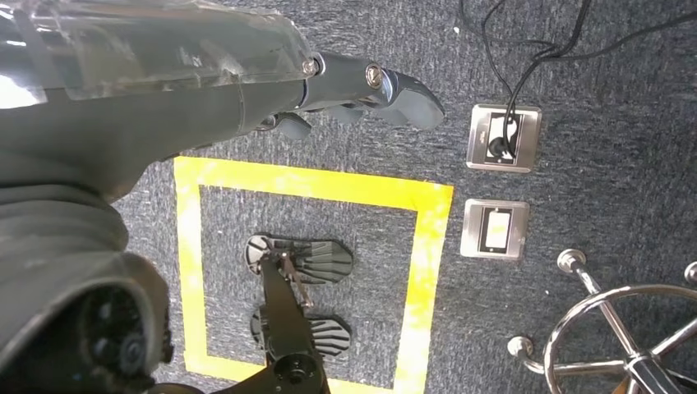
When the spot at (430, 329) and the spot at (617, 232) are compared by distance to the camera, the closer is the spot at (617, 232).
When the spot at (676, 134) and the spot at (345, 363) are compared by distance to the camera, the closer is the spot at (676, 134).
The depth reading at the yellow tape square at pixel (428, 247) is 726 millimeters.
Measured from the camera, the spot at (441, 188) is 693 millimeters away.
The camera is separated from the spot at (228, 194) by 770 millimeters.
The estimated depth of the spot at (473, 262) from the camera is 719 millimeters.
